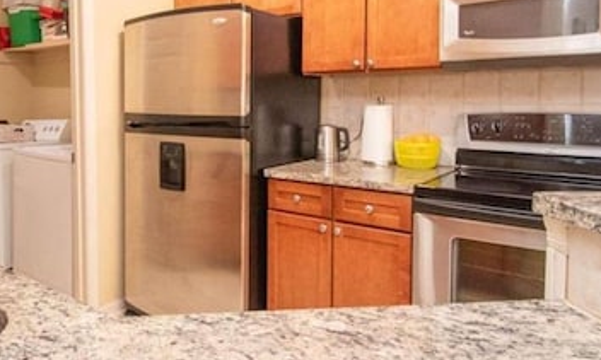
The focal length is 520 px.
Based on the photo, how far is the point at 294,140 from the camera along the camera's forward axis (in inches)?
106

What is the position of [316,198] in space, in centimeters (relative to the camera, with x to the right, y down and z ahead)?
(6, 8, 233)

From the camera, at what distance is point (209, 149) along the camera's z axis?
2.39m

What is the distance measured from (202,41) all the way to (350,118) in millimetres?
941

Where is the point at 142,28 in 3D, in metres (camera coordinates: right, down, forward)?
(-0.80, -0.77, 2.52)

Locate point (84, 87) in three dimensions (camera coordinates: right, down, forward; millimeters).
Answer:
(-1103, -472, 2503)

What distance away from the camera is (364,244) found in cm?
225

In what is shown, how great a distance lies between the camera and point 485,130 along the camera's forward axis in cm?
252

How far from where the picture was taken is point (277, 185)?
243cm

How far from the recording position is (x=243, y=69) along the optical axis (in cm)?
230

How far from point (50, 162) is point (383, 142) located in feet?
5.80

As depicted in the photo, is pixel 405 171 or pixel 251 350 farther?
pixel 405 171

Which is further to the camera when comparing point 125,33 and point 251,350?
point 125,33

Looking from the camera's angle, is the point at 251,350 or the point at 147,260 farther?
the point at 147,260

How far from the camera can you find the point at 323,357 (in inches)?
23.6

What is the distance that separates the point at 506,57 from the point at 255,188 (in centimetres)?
114

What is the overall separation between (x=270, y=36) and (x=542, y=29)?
1088 mm

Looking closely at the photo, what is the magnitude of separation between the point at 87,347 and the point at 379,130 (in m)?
2.21

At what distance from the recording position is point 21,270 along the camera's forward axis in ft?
9.71

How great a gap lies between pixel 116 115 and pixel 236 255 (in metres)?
1.03

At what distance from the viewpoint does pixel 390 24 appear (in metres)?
2.39
